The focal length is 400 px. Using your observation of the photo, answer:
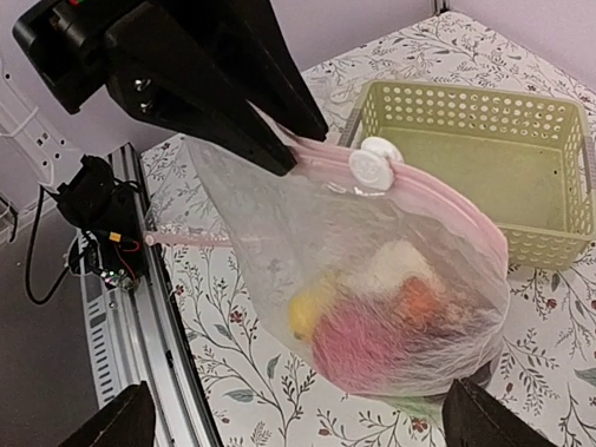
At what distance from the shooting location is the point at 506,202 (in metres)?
0.447

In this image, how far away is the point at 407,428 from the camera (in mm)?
338

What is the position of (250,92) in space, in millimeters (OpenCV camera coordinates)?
(-17, -46, 137)

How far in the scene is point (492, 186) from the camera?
0.464 m

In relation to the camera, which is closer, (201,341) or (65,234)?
(201,341)

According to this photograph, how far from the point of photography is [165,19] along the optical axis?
11.0 centimetres

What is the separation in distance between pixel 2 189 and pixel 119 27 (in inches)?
29.42

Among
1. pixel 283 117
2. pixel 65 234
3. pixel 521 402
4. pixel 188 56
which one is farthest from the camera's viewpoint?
pixel 65 234

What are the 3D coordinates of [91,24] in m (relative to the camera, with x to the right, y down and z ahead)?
(-0.063, -0.060, 0.101)

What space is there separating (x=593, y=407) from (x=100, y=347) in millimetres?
572

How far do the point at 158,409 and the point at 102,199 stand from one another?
0.276 m

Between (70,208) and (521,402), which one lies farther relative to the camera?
(70,208)

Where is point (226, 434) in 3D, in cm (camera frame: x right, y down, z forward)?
(-7.3, 22.0, 37.5)

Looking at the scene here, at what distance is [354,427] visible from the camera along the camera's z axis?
0.353 m

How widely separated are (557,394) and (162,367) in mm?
428

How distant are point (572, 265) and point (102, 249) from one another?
618mm

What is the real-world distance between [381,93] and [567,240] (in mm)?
308

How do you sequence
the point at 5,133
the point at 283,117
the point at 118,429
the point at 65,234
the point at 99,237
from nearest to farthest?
1. the point at 118,429
2. the point at 283,117
3. the point at 5,133
4. the point at 99,237
5. the point at 65,234

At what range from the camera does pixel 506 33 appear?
653mm

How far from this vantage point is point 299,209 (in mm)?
168

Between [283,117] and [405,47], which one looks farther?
[405,47]

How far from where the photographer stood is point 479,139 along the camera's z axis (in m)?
0.510

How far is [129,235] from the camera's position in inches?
21.85
